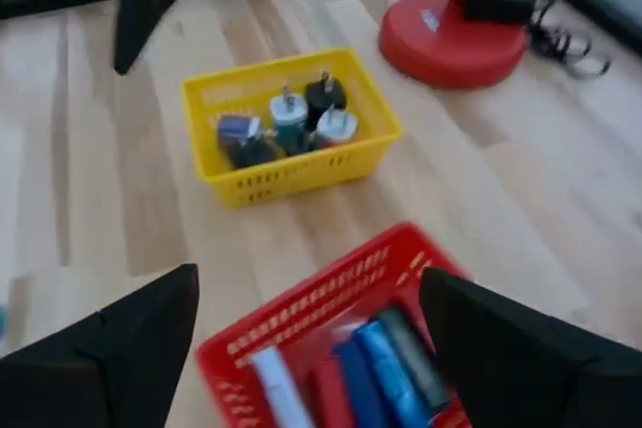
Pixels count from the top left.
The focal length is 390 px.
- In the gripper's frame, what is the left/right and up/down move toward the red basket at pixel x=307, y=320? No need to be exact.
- 10 millimetres to the right, 93 millimetres down.
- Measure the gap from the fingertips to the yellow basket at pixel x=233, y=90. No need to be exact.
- Roughly 265 millimetres.
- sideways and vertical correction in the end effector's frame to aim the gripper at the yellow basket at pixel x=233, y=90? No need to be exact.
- 46 millimetres to the left, 40 millimetres up.
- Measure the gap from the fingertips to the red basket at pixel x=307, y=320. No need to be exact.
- Roughly 146 millimetres.
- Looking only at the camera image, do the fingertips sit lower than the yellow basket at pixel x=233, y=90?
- Yes.
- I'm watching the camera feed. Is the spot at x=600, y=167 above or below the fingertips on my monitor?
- Above.
